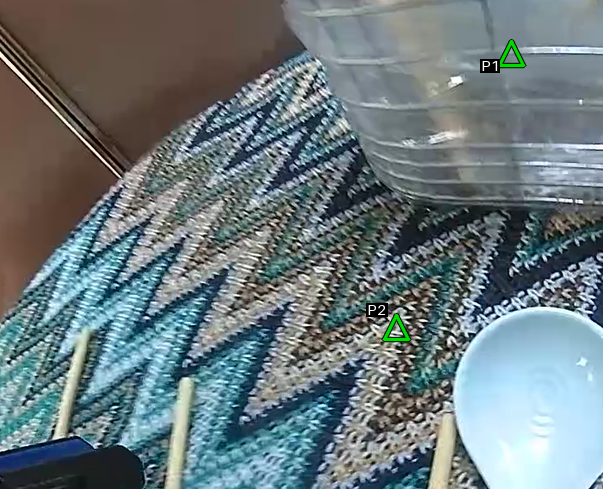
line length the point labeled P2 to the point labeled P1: 9.9 cm.
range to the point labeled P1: 13.0 cm.
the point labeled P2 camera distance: 17.5 cm.
